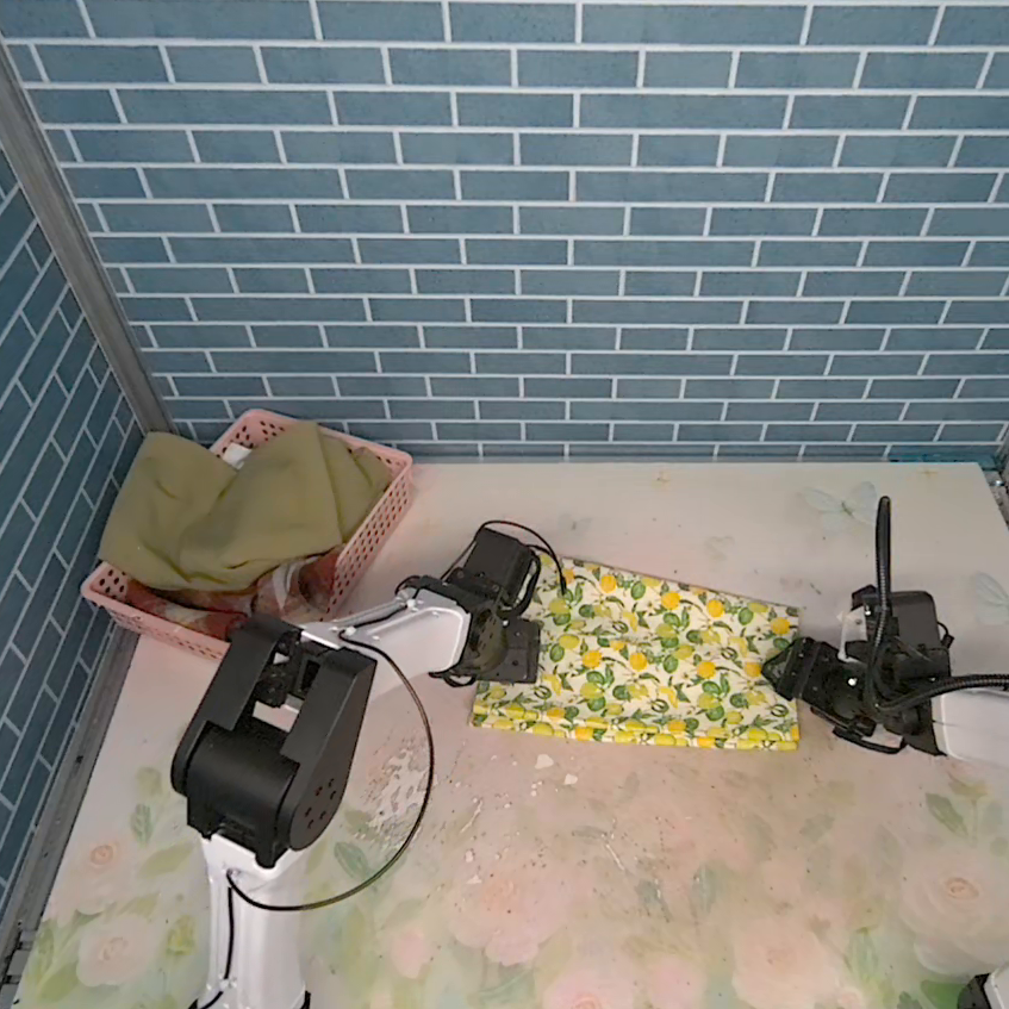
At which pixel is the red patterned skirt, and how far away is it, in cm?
(297, 590), 94.6 cm
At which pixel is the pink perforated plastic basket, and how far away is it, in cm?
(101, 587), 102.2 cm
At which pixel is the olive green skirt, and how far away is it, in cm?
(179, 514), 108.8 cm
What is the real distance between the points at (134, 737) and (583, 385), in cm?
69.2
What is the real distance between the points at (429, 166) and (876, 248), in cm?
52.1
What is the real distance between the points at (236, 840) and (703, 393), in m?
0.841
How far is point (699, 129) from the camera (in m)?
0.913
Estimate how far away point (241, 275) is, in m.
1.051
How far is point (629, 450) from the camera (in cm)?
127.2
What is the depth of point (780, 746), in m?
0.958
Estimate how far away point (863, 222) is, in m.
0.999
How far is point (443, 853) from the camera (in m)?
0.886
